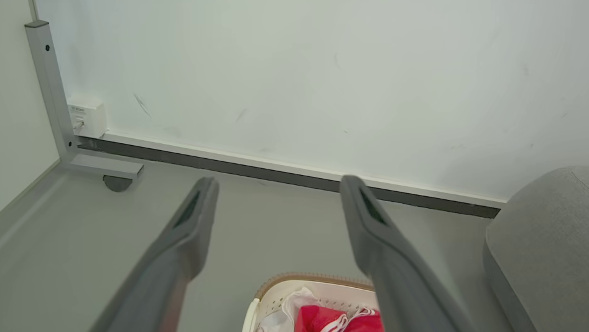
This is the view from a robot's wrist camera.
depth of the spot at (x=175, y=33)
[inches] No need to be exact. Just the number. 26
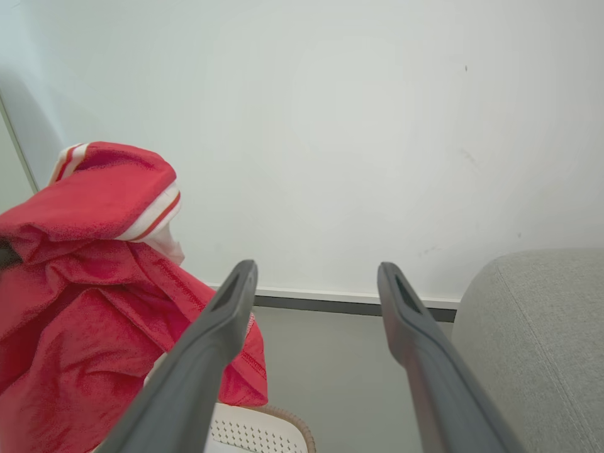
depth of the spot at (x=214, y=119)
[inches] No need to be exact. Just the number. 29
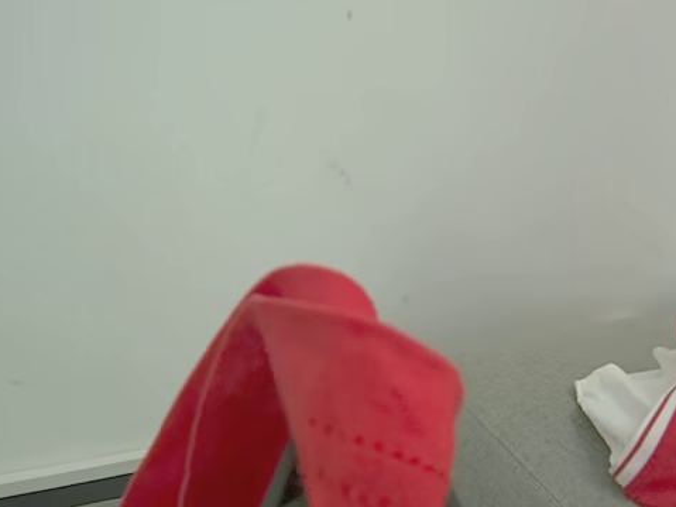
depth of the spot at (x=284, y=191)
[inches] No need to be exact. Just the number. 31
